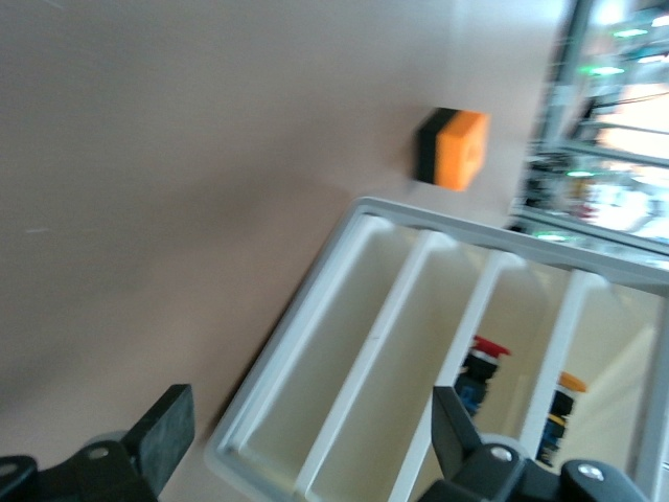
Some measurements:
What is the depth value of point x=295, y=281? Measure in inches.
15.0 inches

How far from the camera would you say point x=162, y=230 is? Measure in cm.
24.1 centimetres

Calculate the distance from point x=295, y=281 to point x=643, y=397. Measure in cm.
29.4 centimetres

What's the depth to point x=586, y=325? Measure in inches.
14.6 inches

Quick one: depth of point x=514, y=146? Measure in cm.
104.5 centimetres

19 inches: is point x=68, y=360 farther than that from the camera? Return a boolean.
False

